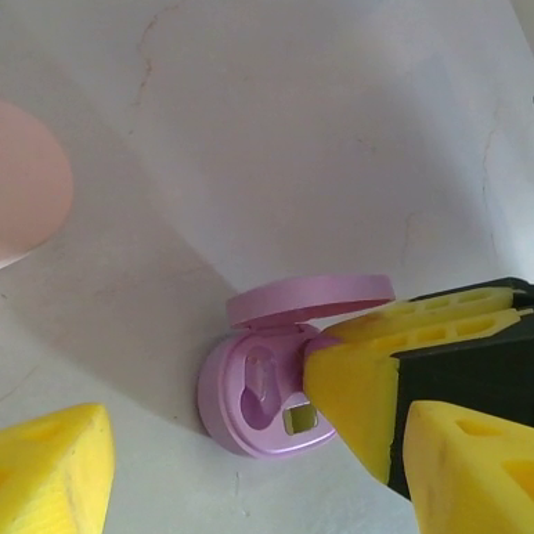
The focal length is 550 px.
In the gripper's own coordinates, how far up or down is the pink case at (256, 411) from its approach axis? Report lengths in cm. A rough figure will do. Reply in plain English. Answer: For the arm to point straight at the pink case at (256, 411), its up/down shift in gripper coordinates is 5 centimeters down.
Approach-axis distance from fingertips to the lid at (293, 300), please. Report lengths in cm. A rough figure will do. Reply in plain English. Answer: To be level with the lid at (293, 300), the gripper must still advance 7 centimeters.
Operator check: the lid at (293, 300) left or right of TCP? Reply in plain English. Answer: Compared with the jaws, the lid at (293, 300) is off to the right.
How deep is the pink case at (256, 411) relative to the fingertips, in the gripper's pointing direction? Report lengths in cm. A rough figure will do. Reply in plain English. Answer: Only counting the approach direction, the pink case at (256, 411) is forward of the fingertip plane by 6 centimeters.
